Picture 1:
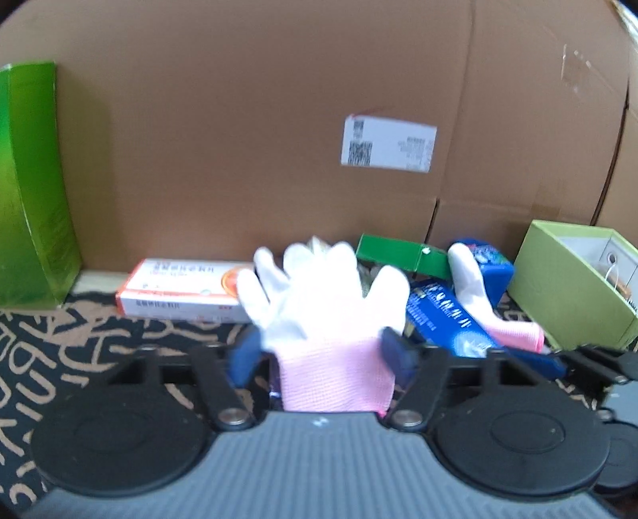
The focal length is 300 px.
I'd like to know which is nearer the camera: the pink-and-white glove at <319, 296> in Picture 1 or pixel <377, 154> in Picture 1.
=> The pink-and-white glove at <319, 296> in Picture 1
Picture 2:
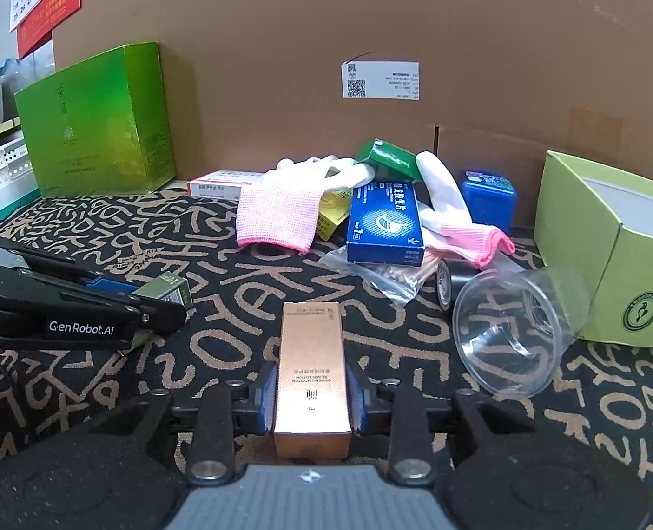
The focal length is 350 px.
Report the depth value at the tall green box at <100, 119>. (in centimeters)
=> ~35.6 centimeters
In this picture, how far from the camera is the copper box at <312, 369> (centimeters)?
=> ~13.1 centimeters
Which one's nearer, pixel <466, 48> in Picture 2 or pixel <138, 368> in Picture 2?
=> Pixel <138, 368> in Picture 2
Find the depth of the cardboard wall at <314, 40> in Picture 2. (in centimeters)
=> ~31.1 centimeters
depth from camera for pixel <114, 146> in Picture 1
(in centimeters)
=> ~18.6 centimeters
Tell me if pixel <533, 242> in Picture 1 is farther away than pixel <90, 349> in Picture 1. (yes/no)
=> Yes
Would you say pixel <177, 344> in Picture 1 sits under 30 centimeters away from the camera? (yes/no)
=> Yes
